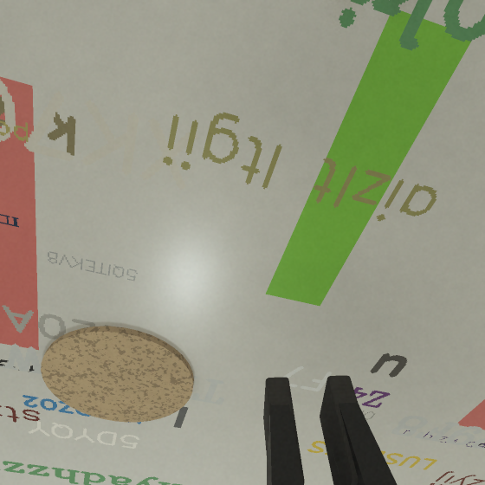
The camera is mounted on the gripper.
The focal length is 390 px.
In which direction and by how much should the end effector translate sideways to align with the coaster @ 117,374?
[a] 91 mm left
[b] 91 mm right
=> a
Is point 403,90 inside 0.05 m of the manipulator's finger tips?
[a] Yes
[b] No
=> b
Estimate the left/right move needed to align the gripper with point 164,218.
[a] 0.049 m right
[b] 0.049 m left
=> b
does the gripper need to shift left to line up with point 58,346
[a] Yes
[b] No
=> a
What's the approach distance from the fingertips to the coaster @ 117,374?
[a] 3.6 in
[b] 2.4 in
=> a
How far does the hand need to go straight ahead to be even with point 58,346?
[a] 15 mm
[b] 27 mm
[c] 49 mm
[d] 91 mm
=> d
